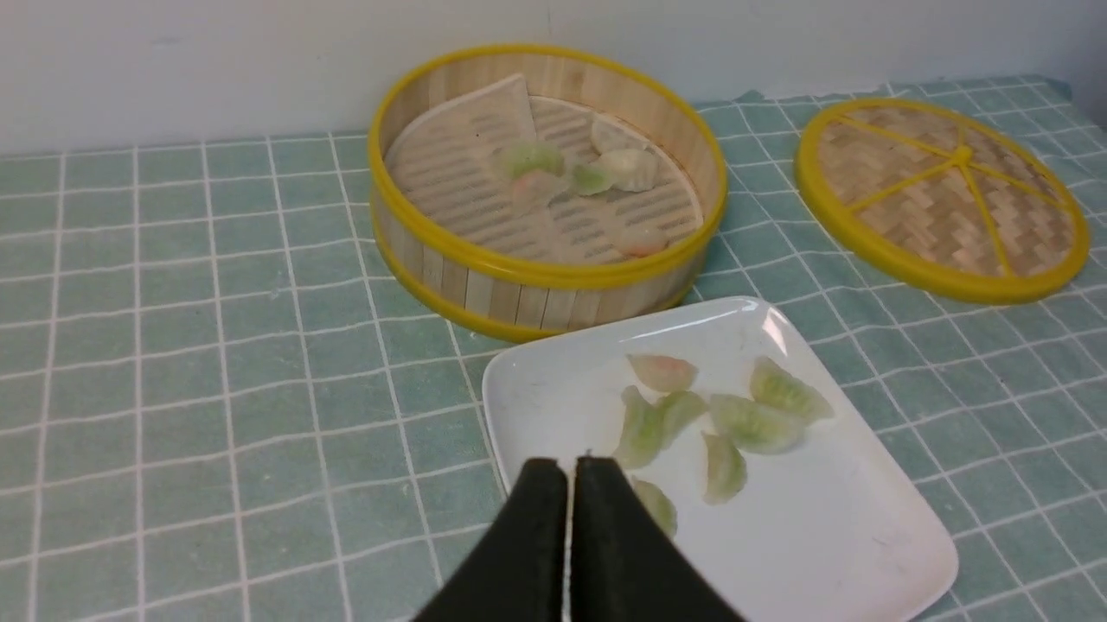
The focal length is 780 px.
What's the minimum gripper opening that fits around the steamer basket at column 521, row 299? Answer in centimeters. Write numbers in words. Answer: Twenty-five centimetres
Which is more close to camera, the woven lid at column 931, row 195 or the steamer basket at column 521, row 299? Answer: The steamer basket
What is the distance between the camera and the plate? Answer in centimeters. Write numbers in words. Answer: Forty-six centimetres
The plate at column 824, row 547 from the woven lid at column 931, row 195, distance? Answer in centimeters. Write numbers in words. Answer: Thirty-five centimetres
